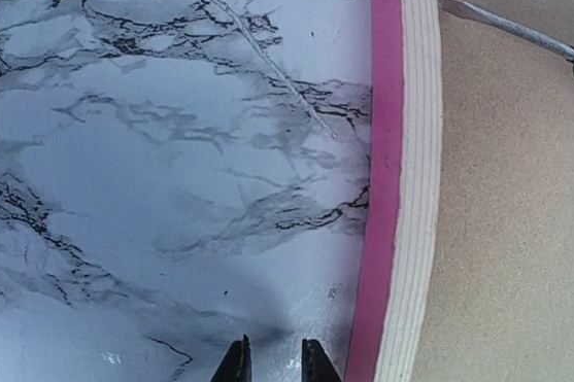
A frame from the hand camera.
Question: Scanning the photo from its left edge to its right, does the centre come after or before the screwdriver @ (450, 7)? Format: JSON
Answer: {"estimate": "before"}

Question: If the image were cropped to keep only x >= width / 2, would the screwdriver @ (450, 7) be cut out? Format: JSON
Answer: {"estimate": "no"}

